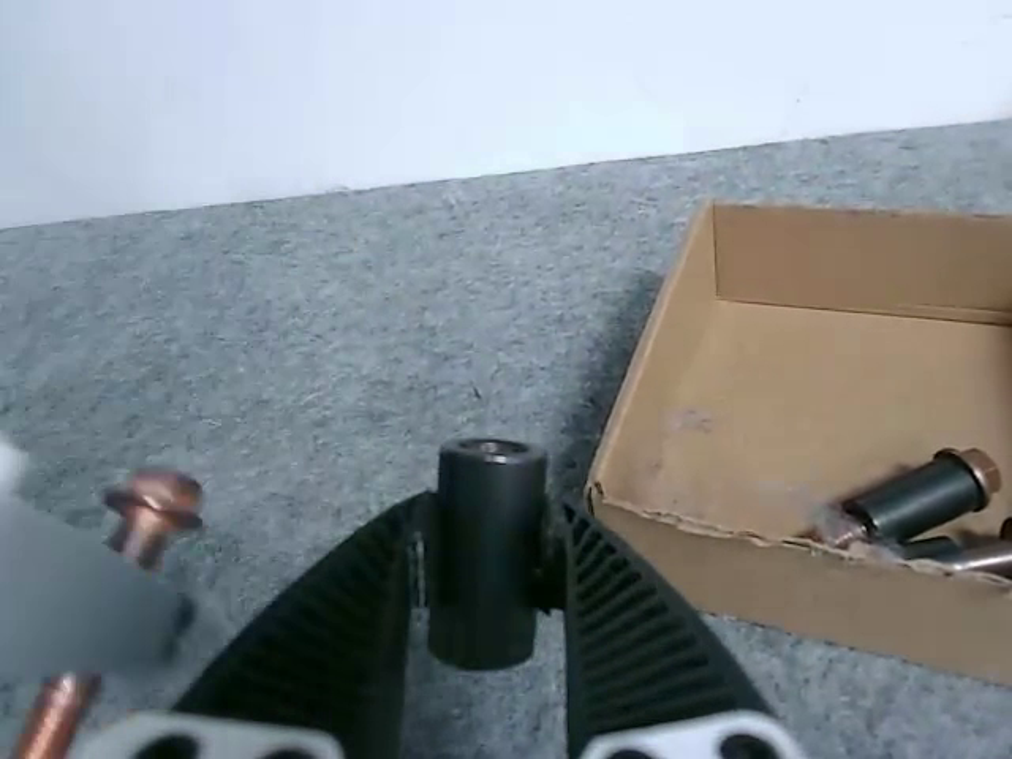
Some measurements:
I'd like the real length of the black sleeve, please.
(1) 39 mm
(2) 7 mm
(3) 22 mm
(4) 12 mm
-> 1
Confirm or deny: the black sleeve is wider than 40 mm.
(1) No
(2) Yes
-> 1
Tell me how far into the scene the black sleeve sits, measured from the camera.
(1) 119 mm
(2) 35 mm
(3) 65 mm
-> 1
